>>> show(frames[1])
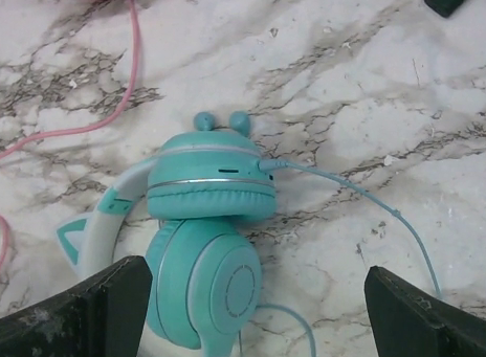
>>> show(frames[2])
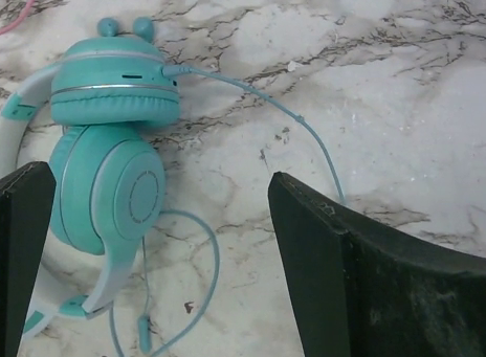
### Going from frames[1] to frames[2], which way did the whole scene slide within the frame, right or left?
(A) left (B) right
A

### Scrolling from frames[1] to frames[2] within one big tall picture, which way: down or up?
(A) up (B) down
B

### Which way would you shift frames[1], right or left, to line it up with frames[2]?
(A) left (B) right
A

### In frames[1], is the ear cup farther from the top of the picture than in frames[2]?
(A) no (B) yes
B

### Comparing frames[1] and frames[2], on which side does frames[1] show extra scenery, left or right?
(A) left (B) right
A

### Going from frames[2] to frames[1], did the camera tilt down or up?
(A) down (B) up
B

